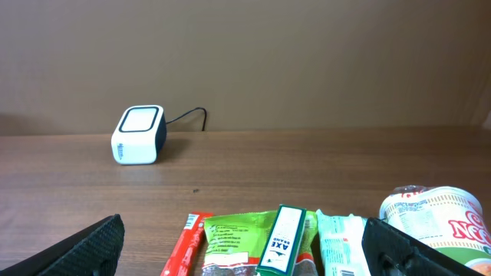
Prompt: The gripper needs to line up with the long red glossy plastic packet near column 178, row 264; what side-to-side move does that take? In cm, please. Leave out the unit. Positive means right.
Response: -7.4

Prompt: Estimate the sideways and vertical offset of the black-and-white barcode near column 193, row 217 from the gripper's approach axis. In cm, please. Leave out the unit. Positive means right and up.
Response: (-7.1, -17.7)

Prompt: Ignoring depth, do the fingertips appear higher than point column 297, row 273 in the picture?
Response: yes

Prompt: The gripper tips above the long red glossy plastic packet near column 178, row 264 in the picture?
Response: yes

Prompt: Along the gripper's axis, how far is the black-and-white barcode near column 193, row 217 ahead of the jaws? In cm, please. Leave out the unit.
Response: 20.0

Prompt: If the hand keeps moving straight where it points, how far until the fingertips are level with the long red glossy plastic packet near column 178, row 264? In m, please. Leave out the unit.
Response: 0.123

